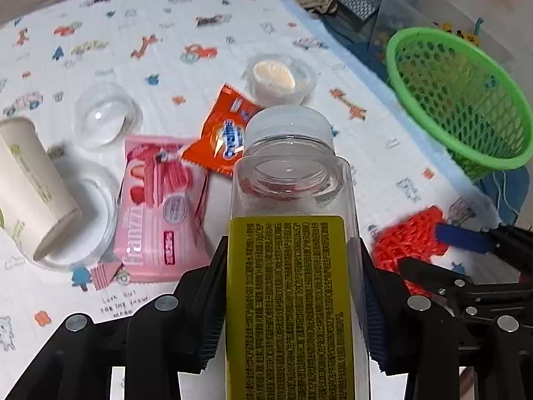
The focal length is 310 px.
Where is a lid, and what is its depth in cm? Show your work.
Pixel: (280, 120)
Opposite edges: (246, 127), (331, 128)
Size in pixels = √((331 − 246)² + (128 − 127)²) = 85 px
Actual size ≈ 3.3 cm
Depth = focal length × actual size / size in pixels = 310 × 3.3 / 85 = 12.0 cm
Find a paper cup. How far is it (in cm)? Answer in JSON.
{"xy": [21, 161], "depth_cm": 14.4}
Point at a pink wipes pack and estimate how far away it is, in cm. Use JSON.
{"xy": [159, 243], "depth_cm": 18.0}
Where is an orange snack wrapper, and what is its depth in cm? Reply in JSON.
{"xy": [218, 147], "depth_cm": 22.8}
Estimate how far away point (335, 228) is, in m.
0.093
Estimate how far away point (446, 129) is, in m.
0.579
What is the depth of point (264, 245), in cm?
8.9
